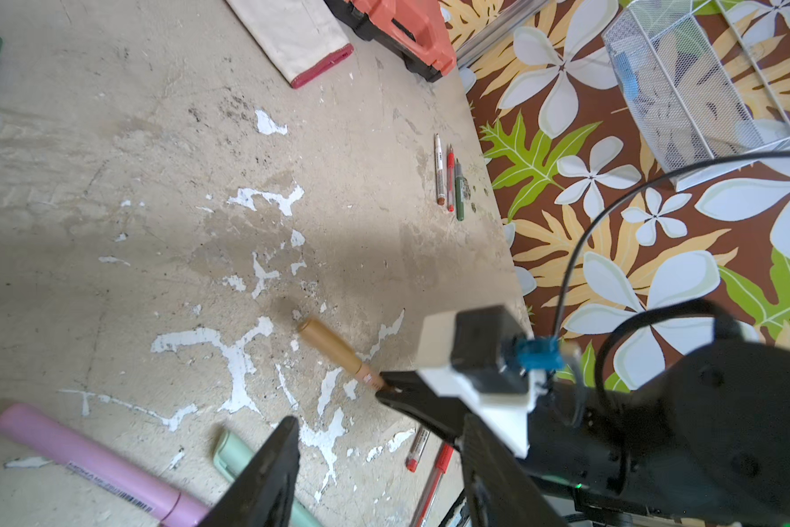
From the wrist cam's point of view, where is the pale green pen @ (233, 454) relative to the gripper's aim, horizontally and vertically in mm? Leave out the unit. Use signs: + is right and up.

-87, -84

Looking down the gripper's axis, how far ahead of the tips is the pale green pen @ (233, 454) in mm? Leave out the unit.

47

